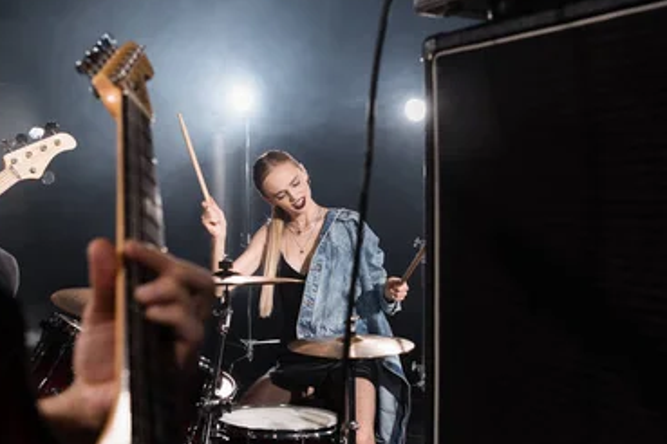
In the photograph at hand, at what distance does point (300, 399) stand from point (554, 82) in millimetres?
2445

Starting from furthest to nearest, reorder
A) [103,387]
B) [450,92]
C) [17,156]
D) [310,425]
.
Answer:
[17,156] > [310,425] > [450,92] > [103,387]

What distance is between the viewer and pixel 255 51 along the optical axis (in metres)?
5.83

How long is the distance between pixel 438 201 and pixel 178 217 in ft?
16.1

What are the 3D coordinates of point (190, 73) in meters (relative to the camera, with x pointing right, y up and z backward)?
(-1.11, 1.16, -5.64)

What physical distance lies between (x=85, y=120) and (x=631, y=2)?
4962 millimetres

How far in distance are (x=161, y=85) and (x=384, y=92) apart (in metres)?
1.75

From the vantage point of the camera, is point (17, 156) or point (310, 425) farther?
point (17, 156)

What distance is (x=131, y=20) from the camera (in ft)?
17.6

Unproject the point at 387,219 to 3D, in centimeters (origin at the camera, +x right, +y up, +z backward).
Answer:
(45, 2, -607)

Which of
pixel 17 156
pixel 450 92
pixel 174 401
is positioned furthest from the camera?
pixel 17 156

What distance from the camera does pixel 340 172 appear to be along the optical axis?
6.01 meters

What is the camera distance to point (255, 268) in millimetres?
4170

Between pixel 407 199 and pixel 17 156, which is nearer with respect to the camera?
pixel 17 156

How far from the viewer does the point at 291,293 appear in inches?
158

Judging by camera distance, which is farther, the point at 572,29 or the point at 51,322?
the point at 51,322

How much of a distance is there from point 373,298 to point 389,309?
0.32 feet

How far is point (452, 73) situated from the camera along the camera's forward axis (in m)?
1.02

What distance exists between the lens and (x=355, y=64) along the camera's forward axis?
594 centimetres

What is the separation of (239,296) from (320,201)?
1030 millimetres

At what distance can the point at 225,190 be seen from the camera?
19.2 feet

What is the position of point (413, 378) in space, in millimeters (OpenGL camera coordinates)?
(630, -1242, -5808)

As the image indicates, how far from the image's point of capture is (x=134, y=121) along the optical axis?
71cm
